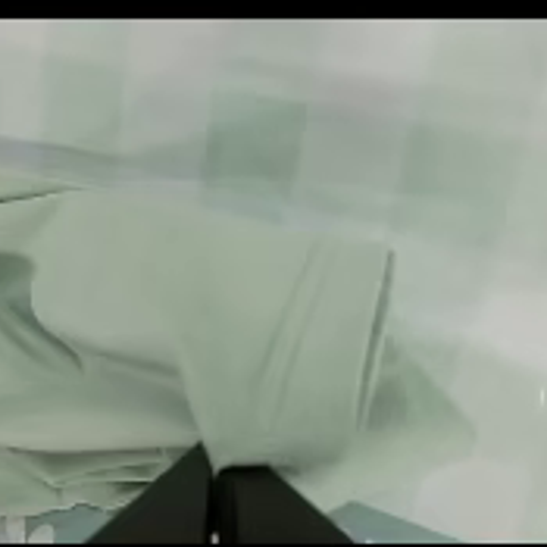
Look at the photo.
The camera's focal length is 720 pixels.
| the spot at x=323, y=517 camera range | 0.141 metres. |
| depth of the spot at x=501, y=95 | 0.270 metres. |
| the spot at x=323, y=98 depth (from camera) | 0.288 metres. |
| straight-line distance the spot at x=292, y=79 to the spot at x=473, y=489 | 0.185 metres. |
